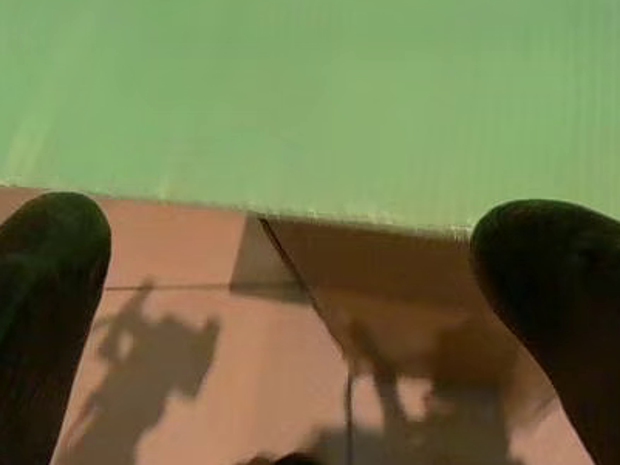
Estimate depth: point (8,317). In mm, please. about 65 mm
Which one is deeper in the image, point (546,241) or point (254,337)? point (254,337)
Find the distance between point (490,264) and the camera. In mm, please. about 101 mm
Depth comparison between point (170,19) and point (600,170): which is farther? point (170,19)
